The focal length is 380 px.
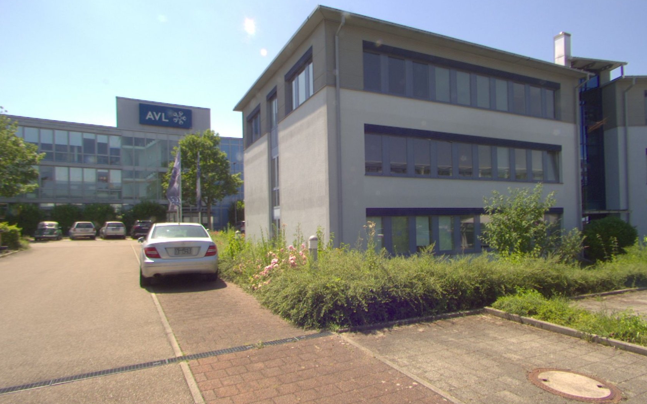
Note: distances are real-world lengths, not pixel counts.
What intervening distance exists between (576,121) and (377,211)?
13.7 m

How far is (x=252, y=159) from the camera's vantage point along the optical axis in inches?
956

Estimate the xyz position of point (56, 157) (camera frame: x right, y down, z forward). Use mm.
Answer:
(-27032, -4334, 38186)

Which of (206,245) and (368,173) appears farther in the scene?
(368,173)

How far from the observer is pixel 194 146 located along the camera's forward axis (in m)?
37.0

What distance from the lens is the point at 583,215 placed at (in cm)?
2048

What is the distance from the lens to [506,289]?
6.56 meters

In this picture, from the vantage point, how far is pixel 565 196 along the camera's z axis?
19.9 metres

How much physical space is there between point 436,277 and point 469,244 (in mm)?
12117

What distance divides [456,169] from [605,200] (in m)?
11.9

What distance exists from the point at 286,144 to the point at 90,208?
91.5 feet

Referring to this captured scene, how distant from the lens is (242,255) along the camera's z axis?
10.0 metres

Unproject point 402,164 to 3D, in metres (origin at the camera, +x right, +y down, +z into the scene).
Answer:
(3.32, -1.53, 15.92)

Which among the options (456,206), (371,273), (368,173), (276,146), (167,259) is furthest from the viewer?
(276,146)

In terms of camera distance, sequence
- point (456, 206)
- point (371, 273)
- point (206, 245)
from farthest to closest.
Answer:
point (456, 206) → point (206, 245) → point (371, 273)

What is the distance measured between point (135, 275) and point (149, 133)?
37.1 metres

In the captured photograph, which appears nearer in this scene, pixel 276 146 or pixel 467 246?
pixel 467 246

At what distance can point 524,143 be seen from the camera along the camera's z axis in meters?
18.8

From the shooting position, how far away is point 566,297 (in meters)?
7.61

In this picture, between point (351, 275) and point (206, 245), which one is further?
point (206, 245)

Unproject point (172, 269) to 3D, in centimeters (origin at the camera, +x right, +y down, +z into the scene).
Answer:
(-328, 142, 814)

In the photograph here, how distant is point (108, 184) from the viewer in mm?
40754

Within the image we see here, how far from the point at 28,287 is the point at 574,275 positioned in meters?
12.2
